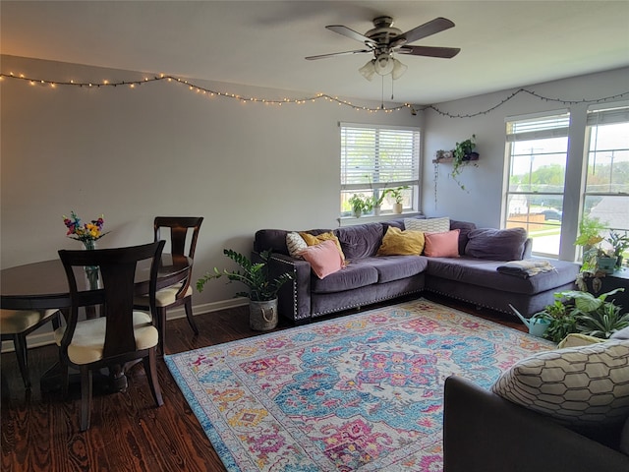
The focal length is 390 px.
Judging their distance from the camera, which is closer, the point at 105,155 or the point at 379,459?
the point at 379,459

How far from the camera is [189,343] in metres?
3.47

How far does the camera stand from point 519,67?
377 cm

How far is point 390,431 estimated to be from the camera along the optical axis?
7.34 feet

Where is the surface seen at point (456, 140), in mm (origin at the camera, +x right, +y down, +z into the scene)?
(1984, -1339, 5516)

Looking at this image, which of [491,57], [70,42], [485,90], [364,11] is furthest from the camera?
[485,90]

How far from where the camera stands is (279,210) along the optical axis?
471 cm

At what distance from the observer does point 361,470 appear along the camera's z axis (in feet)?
6.35

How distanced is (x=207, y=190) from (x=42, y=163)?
4.78 feet

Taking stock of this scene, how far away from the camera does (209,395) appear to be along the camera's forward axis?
2615 millimetres

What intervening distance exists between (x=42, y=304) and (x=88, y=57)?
215 centimetres

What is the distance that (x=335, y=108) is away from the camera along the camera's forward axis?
5.00 meters

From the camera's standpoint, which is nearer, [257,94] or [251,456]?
[251,456]

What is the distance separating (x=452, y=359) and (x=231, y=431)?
69.5 inches

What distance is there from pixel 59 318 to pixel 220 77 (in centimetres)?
262

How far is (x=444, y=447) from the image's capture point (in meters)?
1.55

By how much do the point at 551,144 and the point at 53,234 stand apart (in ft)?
17.2

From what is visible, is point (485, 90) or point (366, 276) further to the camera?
point (485, 90)

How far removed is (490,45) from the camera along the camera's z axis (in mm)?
3090

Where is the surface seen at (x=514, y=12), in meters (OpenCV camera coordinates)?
(1.25, -1.39, 2.46)

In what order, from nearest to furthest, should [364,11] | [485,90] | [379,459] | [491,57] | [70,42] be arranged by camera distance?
[379,459]
[364,11]
[70,42]
[491,57]
[485,90]

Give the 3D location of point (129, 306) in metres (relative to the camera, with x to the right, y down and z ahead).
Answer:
(-1.08, 0.41, 2.30)

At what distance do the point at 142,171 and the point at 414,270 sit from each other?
3.07 m
